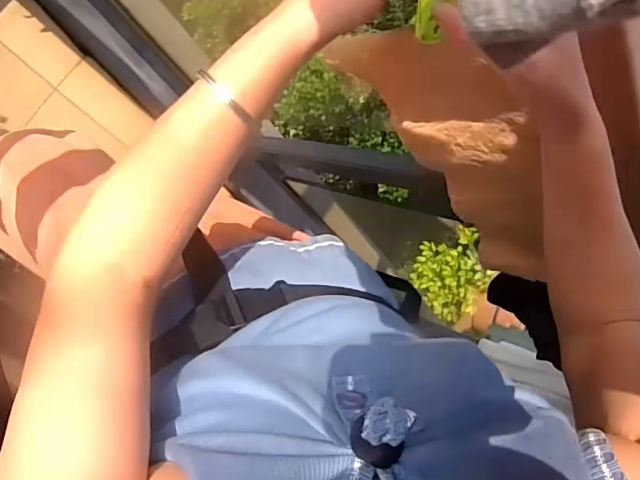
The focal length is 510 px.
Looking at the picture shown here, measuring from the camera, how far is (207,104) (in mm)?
281

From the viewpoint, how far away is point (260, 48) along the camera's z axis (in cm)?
28.1

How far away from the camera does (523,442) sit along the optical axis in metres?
0.211

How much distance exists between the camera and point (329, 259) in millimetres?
449

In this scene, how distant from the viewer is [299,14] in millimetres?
277

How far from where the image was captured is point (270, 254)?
424 millimetres

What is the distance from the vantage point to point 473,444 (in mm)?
213

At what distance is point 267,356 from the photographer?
28.4 cm
